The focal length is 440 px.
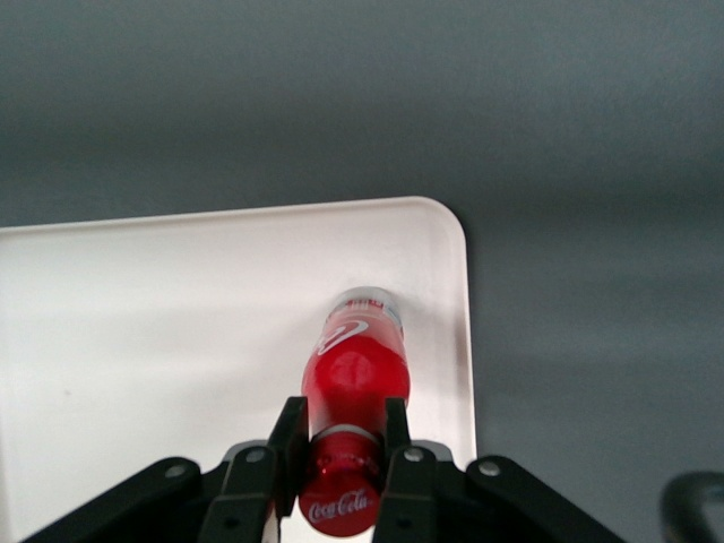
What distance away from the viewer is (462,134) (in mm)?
308

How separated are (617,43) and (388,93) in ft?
0.53

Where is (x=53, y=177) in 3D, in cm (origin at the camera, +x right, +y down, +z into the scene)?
(-23.8, -7.2, 32.7)

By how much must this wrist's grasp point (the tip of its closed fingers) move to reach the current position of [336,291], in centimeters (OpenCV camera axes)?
(-1.3, -3.9, 16.3)

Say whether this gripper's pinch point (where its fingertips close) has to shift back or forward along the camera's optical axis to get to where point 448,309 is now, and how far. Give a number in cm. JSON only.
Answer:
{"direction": "forward", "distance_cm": 15.9}

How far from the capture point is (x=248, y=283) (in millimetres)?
322

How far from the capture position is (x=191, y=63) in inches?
12.46

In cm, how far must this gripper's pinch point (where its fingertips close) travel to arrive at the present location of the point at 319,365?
3.6

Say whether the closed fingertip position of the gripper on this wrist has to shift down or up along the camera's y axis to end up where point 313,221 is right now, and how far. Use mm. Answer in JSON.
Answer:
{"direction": "up", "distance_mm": 90}

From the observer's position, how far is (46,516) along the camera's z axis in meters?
0.34

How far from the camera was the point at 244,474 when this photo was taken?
10.2 centimetres

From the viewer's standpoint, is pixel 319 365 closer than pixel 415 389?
Yes

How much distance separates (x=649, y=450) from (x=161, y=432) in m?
0.36

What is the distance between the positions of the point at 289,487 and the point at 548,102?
0.29m

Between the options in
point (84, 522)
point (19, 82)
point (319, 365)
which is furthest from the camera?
point (19, 82)

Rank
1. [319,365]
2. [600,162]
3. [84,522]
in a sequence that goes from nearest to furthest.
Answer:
1. [84,522]
2. [319,365]
3. [600,162]

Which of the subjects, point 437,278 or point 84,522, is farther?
point 437,278

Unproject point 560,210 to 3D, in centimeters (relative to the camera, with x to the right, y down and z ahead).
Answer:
(13.6, -4.3, 30.7)

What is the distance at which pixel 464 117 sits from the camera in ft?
1.01

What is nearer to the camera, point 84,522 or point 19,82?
point 84,522

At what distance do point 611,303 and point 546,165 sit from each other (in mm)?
108

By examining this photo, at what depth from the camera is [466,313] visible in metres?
0.31

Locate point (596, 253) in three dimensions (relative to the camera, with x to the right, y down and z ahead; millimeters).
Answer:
(162, -13, 307)

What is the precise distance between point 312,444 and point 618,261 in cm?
26.3

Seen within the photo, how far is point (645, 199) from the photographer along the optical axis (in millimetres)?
303

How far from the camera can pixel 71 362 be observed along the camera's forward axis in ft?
1.09

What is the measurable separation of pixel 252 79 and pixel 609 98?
0.25m
